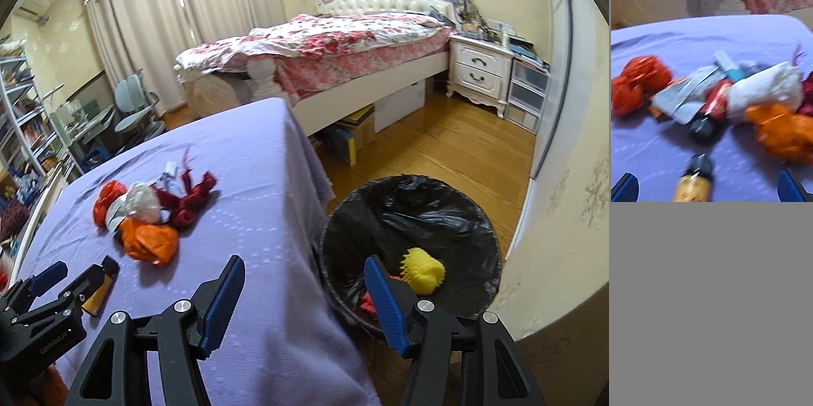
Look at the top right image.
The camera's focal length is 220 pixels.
Prompt: Tell me the width of the black cap at pixel 700,165 in the real world. Report lengths in cm.
Response: 1.7 cm

Prompt: I'm wondering how far the white crumpled wrapper at pixel 767,88 is from the orange bag at pixel 787,133. Report lengths in cm.
Response: 3.5 cm

